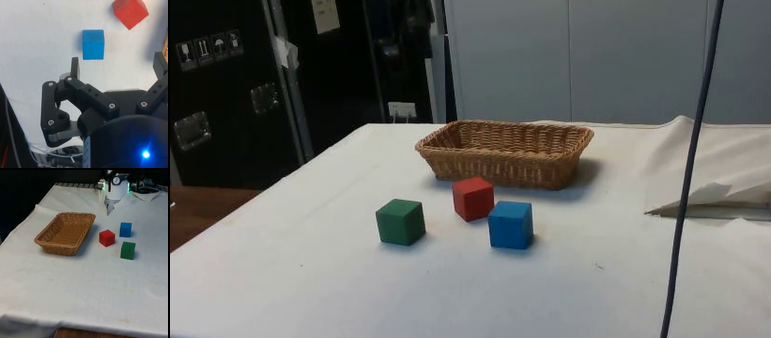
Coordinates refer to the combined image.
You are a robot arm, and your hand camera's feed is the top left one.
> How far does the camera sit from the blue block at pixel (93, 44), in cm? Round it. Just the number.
47
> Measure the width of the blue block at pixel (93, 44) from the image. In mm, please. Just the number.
49
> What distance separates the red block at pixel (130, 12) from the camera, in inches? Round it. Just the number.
16
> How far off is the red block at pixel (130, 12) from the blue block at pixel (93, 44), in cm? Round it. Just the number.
10
